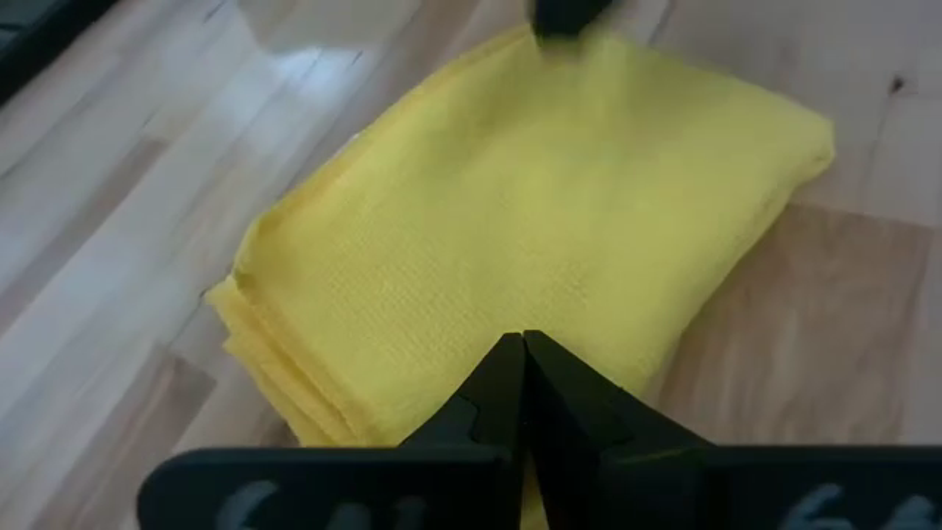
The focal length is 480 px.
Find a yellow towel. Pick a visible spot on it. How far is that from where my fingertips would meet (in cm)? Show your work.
Where the fingertips would meet: at (519, 354), depth ≈ 11.0 cm
Yellow towel: at (551, 200), depth ≈ 12.9 cm
Forward = object depth - fingertip depth = 12.9 - 11.0 = 1.9 cm
Right of the fingertips ≈ 1.0 cm
Down from the fingertips ≈ -3.8 cm
Distance = √(forward² + right² + down²) = √(1.9² + 1.0² + (-3.8)²) = 4.4 cm
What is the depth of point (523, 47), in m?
0.158
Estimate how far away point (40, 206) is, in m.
0.261
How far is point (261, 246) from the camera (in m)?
0.135
